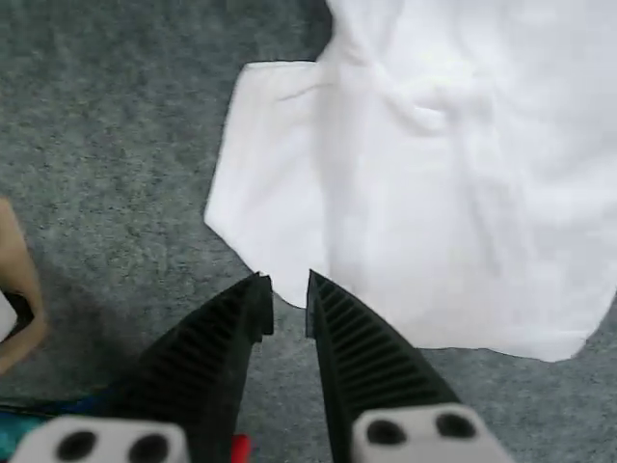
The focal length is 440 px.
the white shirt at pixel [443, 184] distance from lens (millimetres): 205
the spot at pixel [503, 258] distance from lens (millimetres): 228
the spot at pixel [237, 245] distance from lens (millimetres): 213
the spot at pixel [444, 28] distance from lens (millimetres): 174
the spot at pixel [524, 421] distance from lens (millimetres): 274
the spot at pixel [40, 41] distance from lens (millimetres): 170
